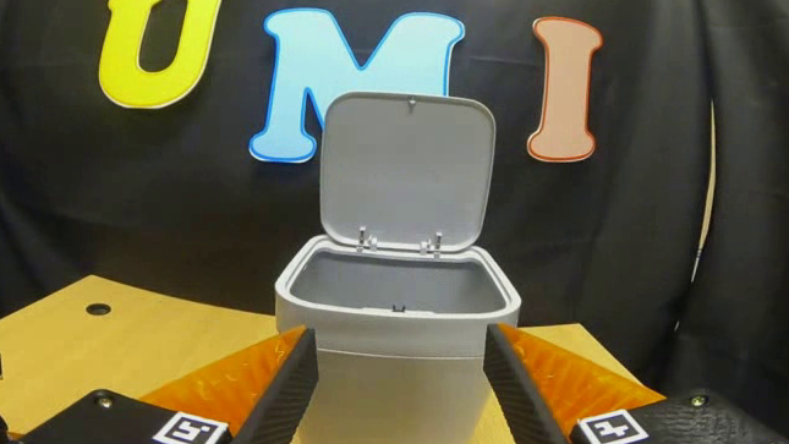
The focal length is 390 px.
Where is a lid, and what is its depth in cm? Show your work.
Position in the image: (404, 143)
Edges: (321, 165), (489, 177)
Size in pixels = √((489 - 321)² + (177 - 165)²) = 168 px
Physical size ≈ 18.9 cm
Depth = focal length · physical size / size in pixels = 390 · 18.9 / 168 = 43.9 cm
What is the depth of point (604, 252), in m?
0.702
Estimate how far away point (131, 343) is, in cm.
44.2
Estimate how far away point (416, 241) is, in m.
0.444
